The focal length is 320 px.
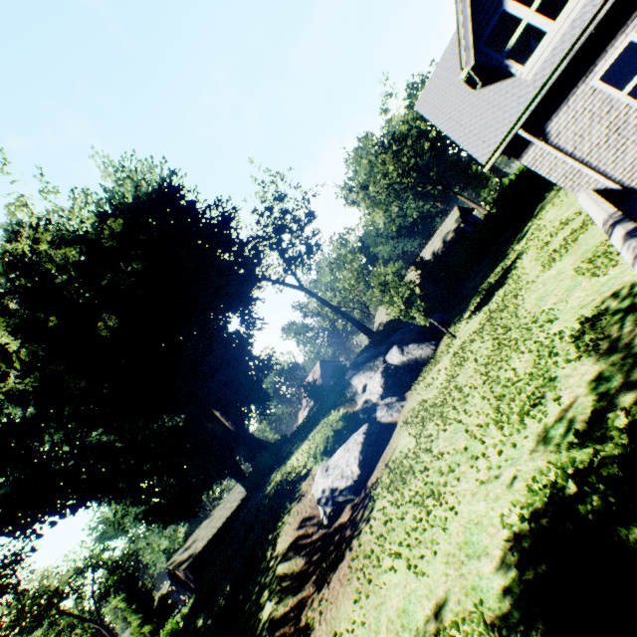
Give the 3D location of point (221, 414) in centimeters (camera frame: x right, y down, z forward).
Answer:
(-747, 739, 2452)

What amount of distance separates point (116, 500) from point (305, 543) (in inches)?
1382

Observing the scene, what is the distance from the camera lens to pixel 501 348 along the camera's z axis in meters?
8.61

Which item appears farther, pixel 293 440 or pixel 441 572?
pixel 293 440

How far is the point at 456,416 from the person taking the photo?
26.9ft

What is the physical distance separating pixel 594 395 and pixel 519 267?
11253mm

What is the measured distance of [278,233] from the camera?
31531 millimetres

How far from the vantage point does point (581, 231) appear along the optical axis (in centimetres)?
943

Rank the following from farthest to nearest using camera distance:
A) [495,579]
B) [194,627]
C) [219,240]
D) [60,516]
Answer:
[219,240] → [60,516] → [194,627] → [495,579]

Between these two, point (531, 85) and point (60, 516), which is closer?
point (531, 85)

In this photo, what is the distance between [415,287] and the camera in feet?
49.5

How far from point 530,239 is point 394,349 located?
8428 millimetres

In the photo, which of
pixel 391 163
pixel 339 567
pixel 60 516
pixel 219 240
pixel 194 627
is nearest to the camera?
pixel 339 567

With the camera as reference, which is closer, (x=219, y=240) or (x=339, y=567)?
(x=339, y=567)

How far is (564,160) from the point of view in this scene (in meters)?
8.73

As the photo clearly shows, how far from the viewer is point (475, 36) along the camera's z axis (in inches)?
348

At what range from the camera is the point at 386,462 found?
35.0 ft

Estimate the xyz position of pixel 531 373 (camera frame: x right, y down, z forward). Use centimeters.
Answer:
(414, 107, 618)

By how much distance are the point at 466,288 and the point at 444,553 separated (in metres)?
22.8

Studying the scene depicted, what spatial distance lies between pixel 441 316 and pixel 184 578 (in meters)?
47.6

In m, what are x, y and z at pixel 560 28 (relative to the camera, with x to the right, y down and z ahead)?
(6.08, -7.27, 7.98)

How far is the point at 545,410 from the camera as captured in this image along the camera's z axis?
5.04m

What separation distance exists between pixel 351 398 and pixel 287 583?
940 cm
